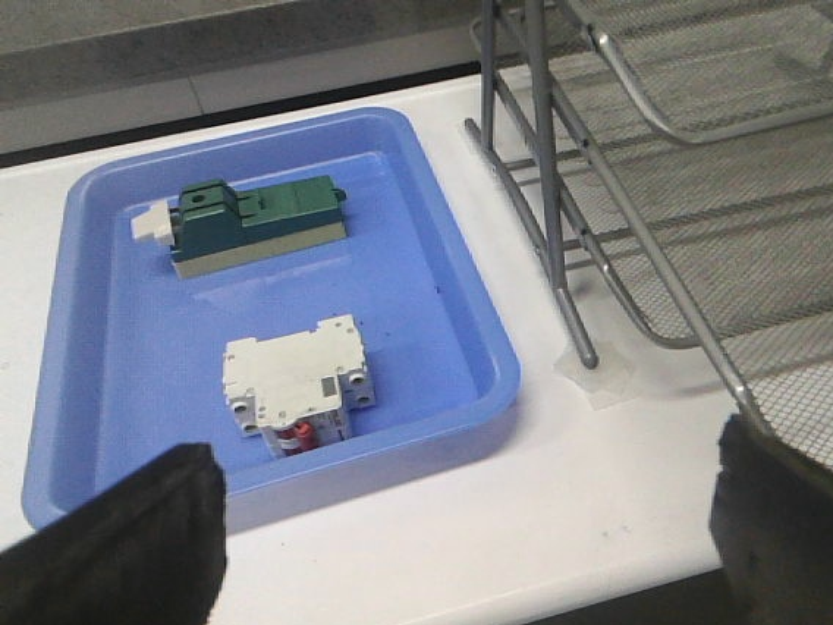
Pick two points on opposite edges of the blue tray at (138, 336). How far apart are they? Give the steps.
Real size ≈ 26.0 cm
Opposite edges: (44, 356), (473, 264)
Size in the image = √((473 − 44)² + (356 − 264)²) = 439 px
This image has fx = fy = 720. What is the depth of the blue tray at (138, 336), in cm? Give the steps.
Depth = focal length × real size ÷ size in the image = 720 × 26.0 ÷ 439 = 42.6 cm
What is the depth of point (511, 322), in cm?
45.7
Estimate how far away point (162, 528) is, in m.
0.080
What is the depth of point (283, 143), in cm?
56.9
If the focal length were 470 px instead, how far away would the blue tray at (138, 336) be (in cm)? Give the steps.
Depth = focal length × real size ÷ size in the image = 470 × 26.0 ÷ 439 = 27.8 cm
